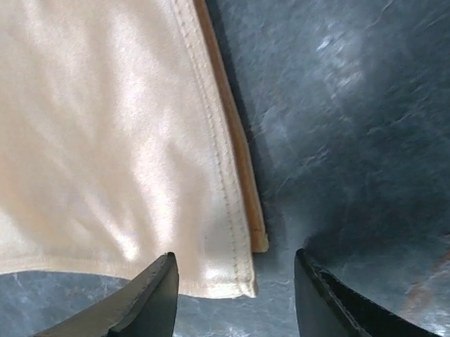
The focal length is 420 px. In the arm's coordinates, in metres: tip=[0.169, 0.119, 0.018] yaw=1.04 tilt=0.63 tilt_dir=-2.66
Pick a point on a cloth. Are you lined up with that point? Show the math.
Cloth: at (30, 84)
Spot straight below the gripper: (248, 250)
Gap right in the image ≈ -0.112 m
Gap up in the image ≈ 0.044 m
Image right, in the arm's axes = (cos(yaw), sin(yaw)) = (cos(1.04), sin(1.04)) = (0.506, 0.862)
Image up, in the arm's axes = (-sin(yaw), cos(yaw)) = (-0.862, 0.506)
Move = gap right * image right + gap up * image up = -0.112 * (0.506, 0.862) + 0.044 * (-0.862, 0.506) = (-0.095, -0.074) m
New position = tip + move = (0.169, 0.119) + (-0.095, -0.074) = (0.074, 0.045) m
Distance to move = sqrt((-0.095)^2 + (-0.074)^2) = 0.120 m
Lined up (within 0.02 m)? 0.120 >= 0.02, so no
